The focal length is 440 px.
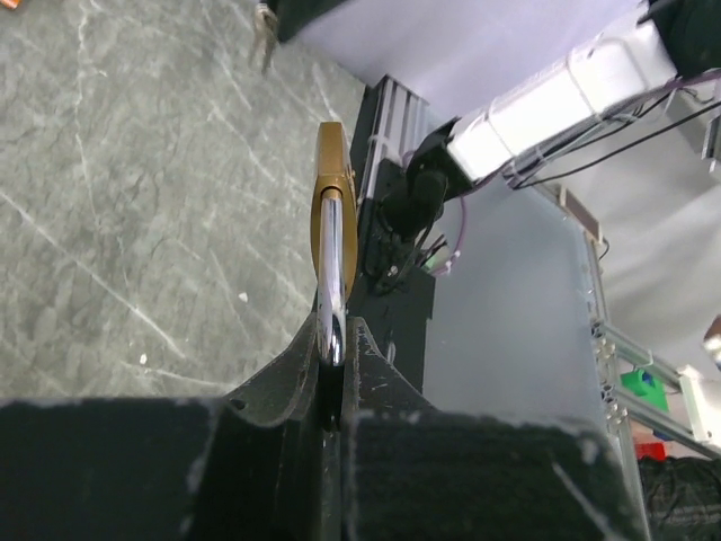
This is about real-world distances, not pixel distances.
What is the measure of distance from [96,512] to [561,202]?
1.017 m

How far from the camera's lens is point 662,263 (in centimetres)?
116.3

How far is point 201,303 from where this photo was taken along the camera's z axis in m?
0.399

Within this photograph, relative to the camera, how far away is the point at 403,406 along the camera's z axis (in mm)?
76

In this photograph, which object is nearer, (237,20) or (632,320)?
(237,20)

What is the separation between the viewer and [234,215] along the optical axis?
45.7 centimetres

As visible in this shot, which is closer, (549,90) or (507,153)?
(549,90)

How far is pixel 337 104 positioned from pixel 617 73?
0.373 metres

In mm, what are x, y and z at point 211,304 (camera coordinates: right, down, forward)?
(-136, 29, 405)

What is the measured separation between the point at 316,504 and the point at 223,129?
19.16 inches

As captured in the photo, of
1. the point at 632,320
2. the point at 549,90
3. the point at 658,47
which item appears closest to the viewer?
the point at 658,47

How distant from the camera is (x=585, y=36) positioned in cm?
63.8

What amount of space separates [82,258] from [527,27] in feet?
2.137

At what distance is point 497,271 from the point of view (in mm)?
690

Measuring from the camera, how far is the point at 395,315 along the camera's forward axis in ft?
1.731

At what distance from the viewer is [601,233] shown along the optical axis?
0.989m

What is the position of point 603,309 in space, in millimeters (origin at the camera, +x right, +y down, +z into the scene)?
(471, 69, 845)

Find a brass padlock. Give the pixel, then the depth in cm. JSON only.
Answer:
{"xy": [332, 158], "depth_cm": 15.1}
